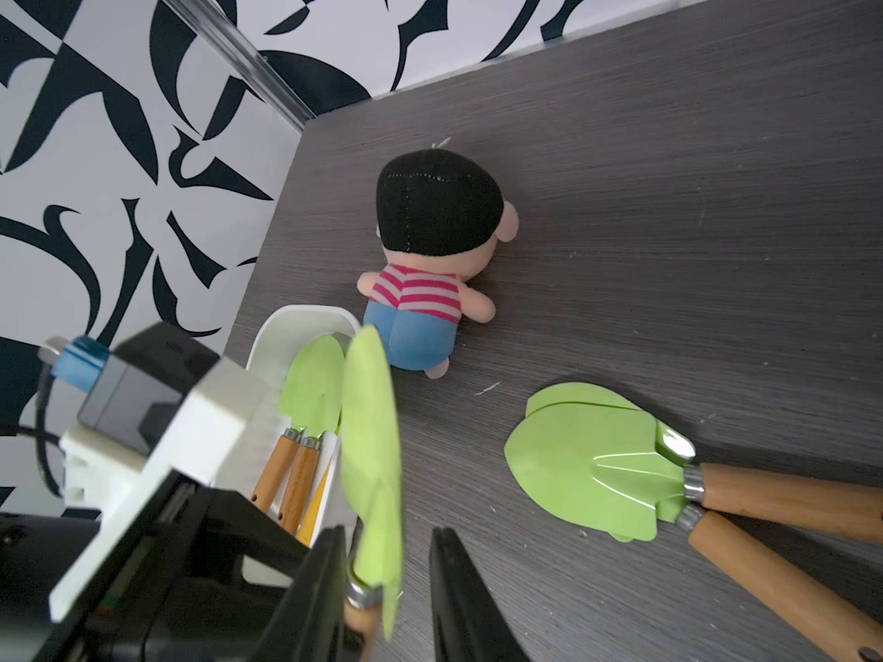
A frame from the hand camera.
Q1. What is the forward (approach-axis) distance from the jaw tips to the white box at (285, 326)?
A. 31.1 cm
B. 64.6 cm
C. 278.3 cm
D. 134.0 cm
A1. A. 31.1 cm

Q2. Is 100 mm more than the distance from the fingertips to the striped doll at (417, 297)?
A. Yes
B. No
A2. B. No

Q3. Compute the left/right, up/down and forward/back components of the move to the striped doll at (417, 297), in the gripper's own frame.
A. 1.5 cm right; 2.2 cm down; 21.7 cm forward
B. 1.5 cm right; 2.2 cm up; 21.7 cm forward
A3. A. 1.5 cm right; 2.2 cm down; 21.7 cm forward

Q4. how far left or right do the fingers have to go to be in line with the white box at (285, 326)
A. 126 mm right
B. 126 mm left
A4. B. 126 mm left

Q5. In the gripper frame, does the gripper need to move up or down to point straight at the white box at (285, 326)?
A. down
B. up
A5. A. down

